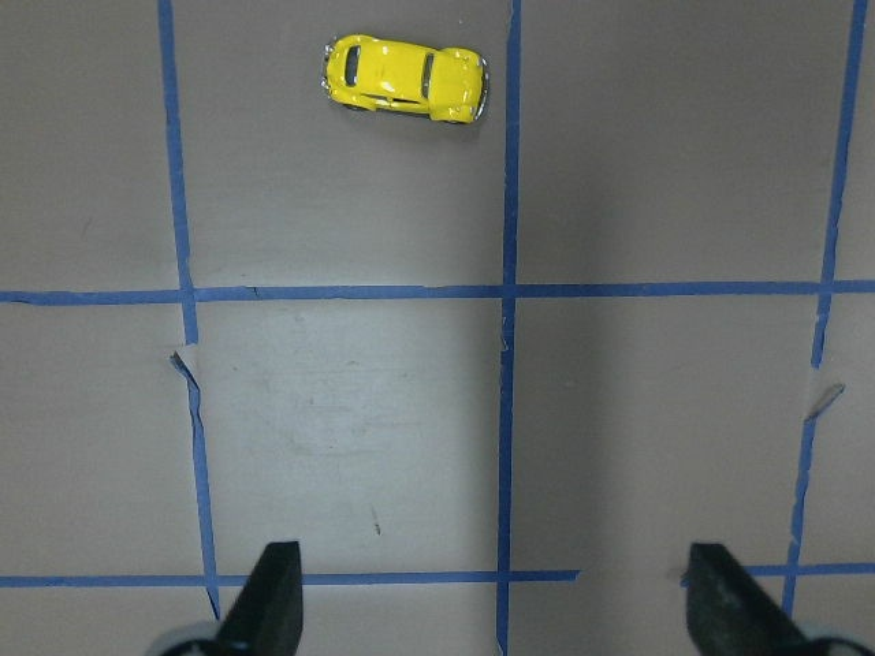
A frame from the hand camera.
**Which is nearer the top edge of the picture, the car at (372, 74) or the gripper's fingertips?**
the car at (372, 74)

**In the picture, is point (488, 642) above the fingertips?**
no

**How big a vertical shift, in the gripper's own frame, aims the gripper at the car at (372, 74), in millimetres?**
200 millimetres up

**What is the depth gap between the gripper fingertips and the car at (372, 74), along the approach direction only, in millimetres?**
283 millimetres

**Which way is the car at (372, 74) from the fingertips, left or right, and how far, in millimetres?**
58 millimetres left

